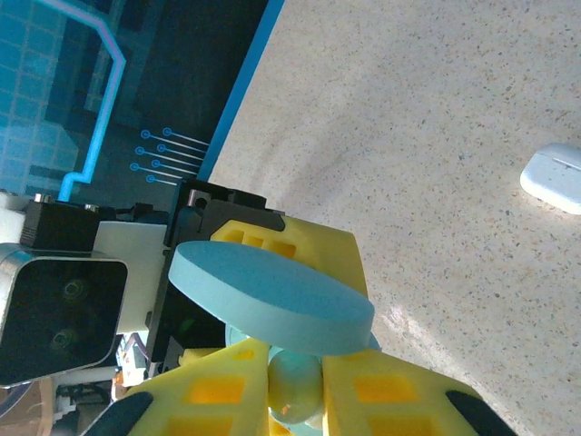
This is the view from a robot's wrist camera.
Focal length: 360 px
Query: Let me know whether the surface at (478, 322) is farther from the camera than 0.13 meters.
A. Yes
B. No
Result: A. Yes
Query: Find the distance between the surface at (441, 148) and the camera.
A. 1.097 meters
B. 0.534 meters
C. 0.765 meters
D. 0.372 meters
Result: D. 0.372 meters
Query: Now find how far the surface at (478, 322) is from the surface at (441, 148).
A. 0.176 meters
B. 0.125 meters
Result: A. 0.176 meters
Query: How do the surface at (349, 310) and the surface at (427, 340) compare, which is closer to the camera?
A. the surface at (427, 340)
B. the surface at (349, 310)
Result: B. the surface at (349, 310)
